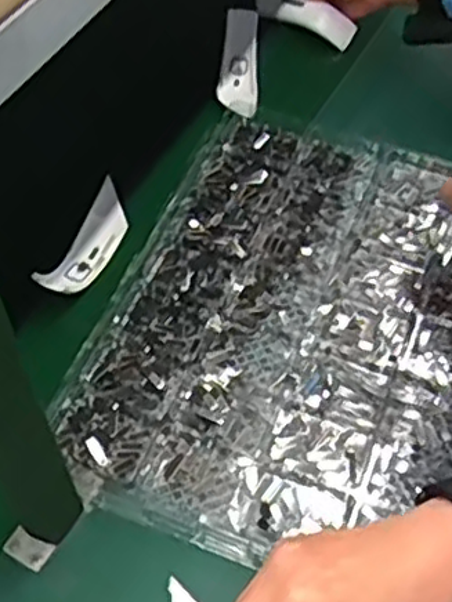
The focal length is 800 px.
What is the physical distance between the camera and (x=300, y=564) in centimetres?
34.0

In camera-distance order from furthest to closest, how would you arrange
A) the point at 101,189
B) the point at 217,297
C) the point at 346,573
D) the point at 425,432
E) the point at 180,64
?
the point at 180,64, the point at 101,189, the point at 217,297, the point at 425,432, the point at 346,573

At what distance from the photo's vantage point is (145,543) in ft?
2.266

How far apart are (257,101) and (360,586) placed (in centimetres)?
78.4

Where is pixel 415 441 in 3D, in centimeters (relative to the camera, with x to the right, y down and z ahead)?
(17.7, 13.2, 74.7)

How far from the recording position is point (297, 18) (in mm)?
1146

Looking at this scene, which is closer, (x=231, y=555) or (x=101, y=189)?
(x=231, y=555)

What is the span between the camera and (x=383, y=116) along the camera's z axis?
112.7 centimetres

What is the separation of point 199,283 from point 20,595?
0.357m

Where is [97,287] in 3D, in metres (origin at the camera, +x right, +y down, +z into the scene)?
(-0.144, -0.015, 0.890)

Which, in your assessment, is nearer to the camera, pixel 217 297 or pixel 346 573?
pixel 346 573

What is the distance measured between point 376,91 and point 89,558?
0.746 m

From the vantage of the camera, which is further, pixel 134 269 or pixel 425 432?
pixel 134 269

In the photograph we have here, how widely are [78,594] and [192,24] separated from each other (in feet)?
2.473

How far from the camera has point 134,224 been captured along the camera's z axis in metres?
0.924

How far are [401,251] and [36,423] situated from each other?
0.476 m

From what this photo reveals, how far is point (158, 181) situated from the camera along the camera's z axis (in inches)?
37.60

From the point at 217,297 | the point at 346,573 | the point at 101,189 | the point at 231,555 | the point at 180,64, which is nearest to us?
the point at 346,573

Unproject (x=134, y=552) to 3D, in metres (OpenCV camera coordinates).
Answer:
(-0.080, 0.221, 0.688)

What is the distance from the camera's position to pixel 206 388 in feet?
2.555

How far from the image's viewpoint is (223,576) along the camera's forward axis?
0.680 metres

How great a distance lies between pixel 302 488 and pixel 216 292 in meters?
0.234

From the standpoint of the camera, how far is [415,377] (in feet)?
2.610
